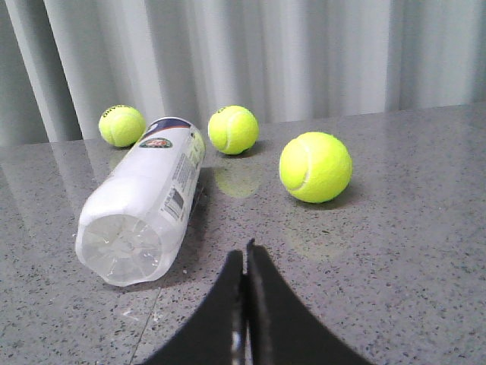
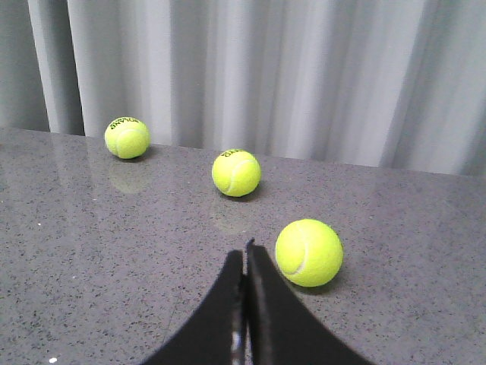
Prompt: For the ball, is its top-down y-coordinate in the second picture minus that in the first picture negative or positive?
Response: positive

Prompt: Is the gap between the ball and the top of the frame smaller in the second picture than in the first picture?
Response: no

